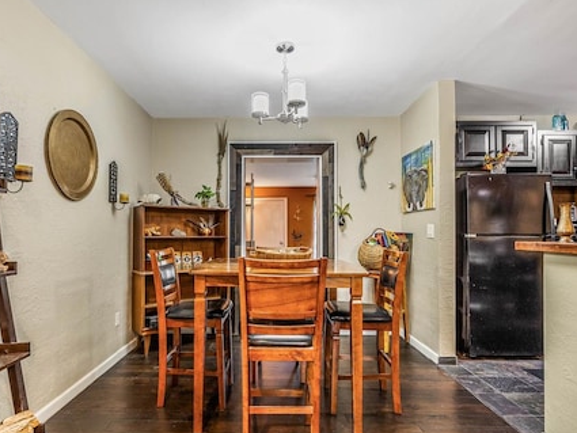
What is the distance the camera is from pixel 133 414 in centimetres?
234

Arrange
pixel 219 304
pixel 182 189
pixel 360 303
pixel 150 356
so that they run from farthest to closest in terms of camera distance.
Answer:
pixel 182 189
pixel 150 356
pixel 219 304
pixel 360 303

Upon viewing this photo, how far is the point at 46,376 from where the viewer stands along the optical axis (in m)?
2.26

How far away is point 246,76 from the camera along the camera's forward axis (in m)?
3.33

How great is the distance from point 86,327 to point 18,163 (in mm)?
1276

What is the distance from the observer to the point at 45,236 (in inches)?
89.3

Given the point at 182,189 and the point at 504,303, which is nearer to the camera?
the point at 504,303

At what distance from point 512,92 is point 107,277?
3.97 m

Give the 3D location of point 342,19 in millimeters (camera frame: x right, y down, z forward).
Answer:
(318, -1176, 2451)

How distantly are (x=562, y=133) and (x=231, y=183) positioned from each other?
348 centimetres

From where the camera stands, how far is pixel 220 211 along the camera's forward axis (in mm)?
4340

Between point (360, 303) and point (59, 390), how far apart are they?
1944 millimetres

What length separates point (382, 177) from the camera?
15.1 feet

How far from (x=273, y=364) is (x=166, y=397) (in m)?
0.96

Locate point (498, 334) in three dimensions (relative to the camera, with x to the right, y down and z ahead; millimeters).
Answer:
(1826, 1036, 3550)

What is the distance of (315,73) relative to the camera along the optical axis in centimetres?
330

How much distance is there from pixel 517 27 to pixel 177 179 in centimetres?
341

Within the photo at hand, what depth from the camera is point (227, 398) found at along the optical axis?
8.67ft

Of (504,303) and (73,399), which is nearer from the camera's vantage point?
(73,399)

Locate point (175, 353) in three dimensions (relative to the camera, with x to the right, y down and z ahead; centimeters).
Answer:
(-79, 95, 270)

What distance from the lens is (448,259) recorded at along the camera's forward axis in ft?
11.6

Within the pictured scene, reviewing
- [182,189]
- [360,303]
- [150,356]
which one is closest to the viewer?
[360,303]

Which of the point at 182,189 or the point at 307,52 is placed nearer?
the point at 307,52
